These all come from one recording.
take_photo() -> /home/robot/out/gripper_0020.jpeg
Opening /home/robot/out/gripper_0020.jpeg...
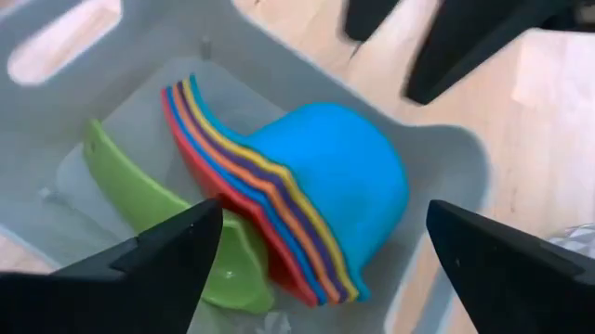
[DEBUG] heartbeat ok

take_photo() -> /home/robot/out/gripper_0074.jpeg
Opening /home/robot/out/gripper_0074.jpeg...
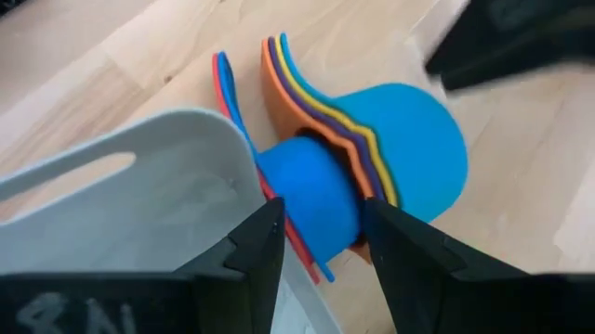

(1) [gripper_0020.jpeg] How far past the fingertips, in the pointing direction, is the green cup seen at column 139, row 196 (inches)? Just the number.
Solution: 1.2
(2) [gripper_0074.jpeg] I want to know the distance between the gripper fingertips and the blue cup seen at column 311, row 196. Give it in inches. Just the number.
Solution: 0.7
